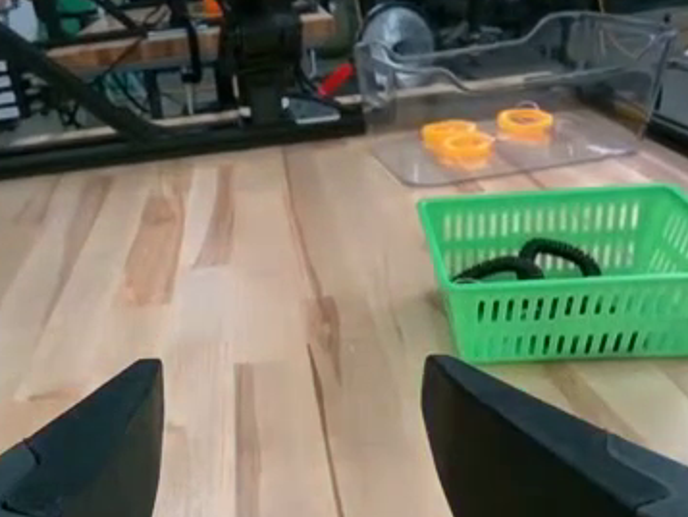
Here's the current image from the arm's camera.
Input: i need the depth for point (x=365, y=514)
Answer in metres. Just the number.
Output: 0.265
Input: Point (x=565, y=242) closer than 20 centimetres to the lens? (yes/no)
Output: no
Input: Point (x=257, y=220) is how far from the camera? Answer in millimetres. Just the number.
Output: 544
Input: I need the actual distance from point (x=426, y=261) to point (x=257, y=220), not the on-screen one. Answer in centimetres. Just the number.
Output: 16.0
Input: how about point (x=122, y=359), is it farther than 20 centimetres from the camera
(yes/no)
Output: yes
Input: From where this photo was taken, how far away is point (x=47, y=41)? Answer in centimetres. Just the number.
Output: 168.2
